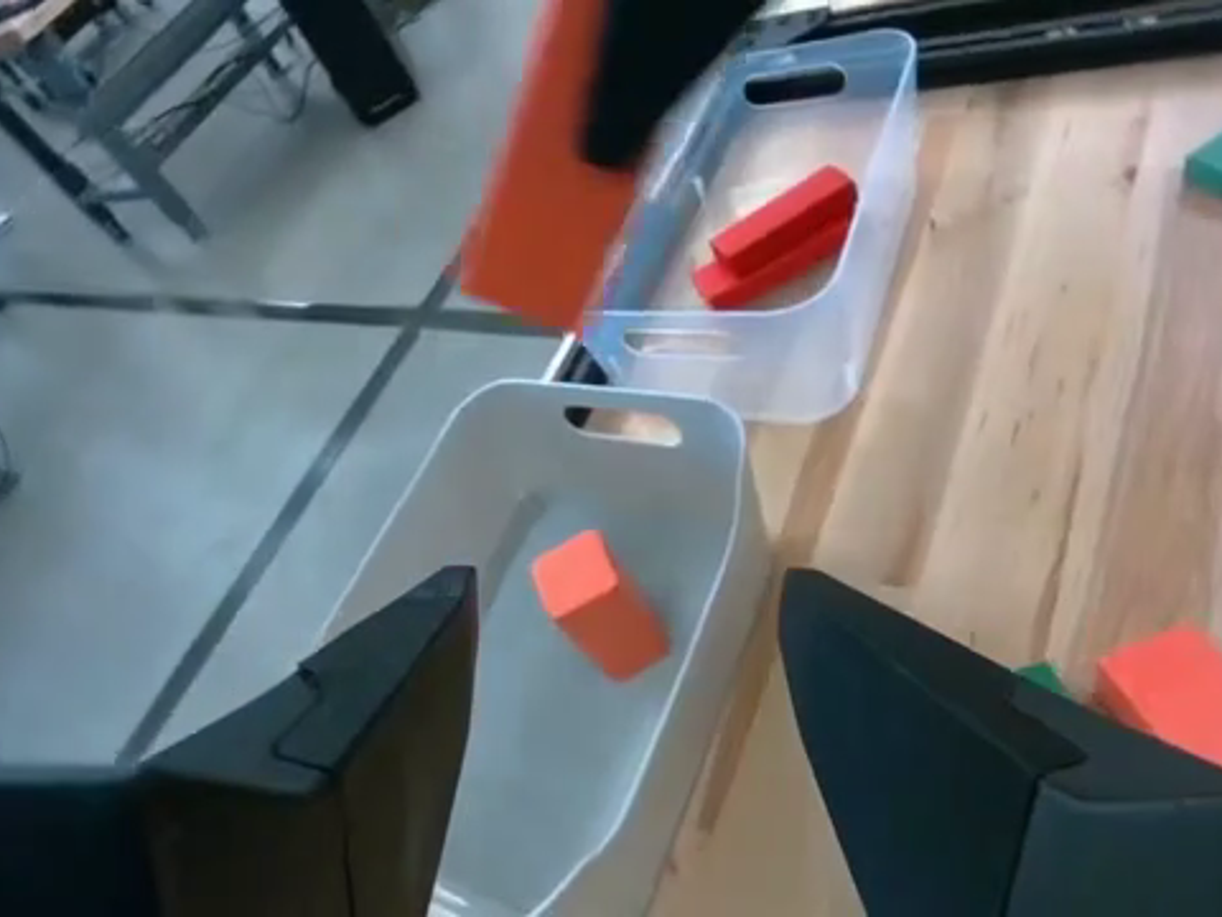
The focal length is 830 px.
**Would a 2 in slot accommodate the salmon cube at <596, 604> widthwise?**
yes

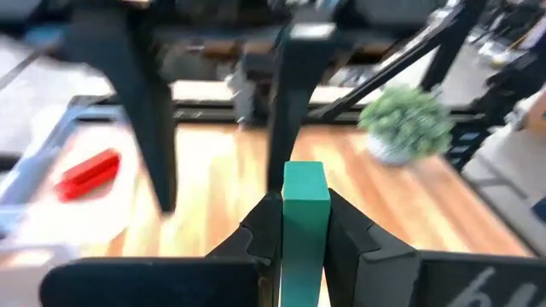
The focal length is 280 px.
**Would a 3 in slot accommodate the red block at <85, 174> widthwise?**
yes

